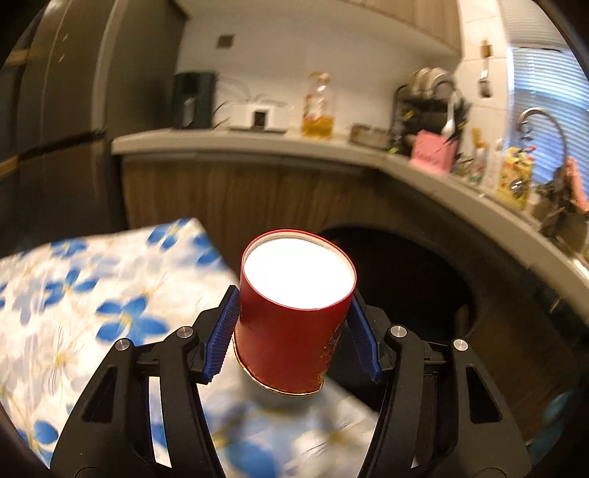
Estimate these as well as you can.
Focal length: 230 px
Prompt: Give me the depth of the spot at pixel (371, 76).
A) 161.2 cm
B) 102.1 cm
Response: B) 102.1 cm

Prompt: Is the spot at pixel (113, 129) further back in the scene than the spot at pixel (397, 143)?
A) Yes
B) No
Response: B) No

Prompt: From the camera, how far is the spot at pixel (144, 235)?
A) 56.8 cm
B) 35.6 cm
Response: B) 35.6 cm

